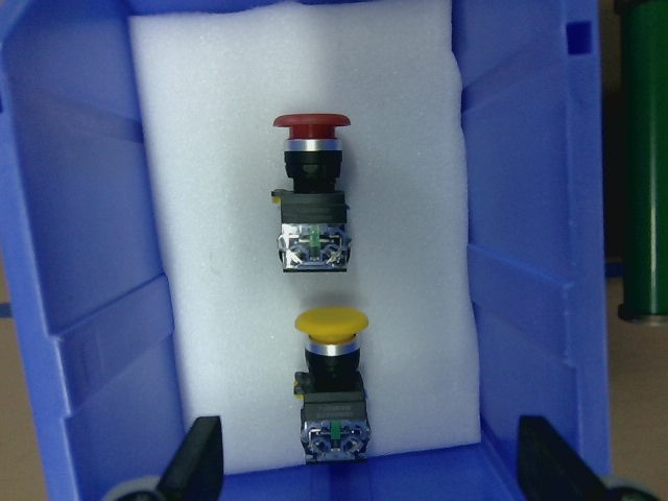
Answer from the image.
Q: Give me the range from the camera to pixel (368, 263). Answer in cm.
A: approx. 27.2 cm
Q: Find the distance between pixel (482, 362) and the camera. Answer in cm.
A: approx. 27.2 cm
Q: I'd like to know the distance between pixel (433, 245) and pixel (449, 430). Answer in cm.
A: approx. 11.0 cm
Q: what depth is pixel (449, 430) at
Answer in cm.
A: approx. 28.4 cm
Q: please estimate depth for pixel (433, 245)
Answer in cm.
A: approx. 27.1 cm
